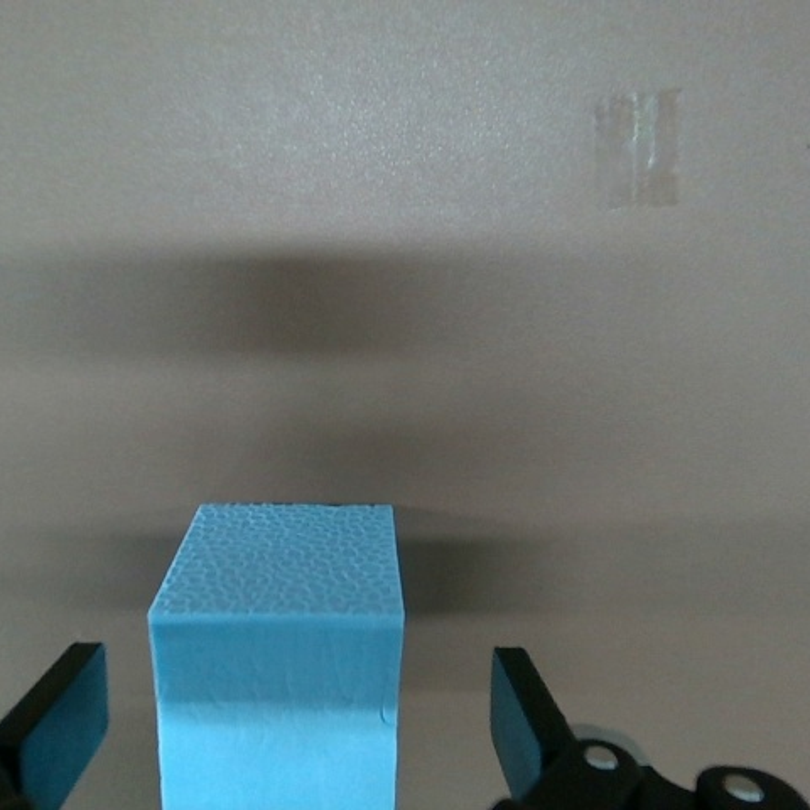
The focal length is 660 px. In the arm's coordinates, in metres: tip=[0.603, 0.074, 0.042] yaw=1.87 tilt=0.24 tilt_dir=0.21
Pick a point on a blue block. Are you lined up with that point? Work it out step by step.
Blue block: at (275, 611)
Where the gripper would land: (301, 659)
Offset right in the image ≈ -0.005 m
Offset up in the image ≈ 0.018 m
Image right, in the arm's axes = (cos(yaw), sin(yaw)) = (cos(1.87), sin(1.87)) = (-0.295, 0.956)
Image up, in the arm's axes = (-sin(yaw), cos(yaw)) = (-0.956, -0.295)
Move = offset right · image right + offset up · image up = -0.005 · (-0.295, 0.956) + 0.018 · (-0.956, -0.295) = (-0.016, -0.010) m
Target = tip + move = (0.603, 0.074) + (-0.016, -0.010) = (0.587, 0.064) m
Length of the move = √((-0.016)² + (-0.010)²) = 0.019 m
Lined up (within 0.02 m)? 0.019 < 0.02, so yes
